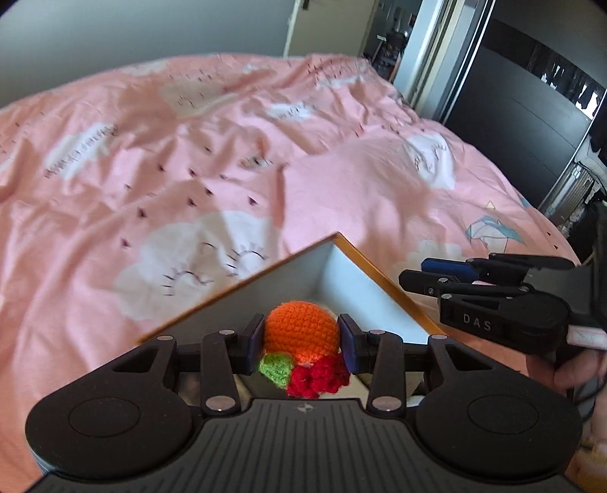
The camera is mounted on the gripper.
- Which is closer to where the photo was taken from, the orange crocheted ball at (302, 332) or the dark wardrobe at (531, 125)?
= orange crocheted ball
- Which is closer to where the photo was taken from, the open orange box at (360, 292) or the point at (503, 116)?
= open orange box at (360, 292)
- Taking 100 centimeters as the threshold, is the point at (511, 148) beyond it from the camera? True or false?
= True.
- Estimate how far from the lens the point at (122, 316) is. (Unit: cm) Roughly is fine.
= 26
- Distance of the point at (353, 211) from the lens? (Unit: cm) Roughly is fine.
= 37
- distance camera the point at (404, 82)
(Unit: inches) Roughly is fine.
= 109
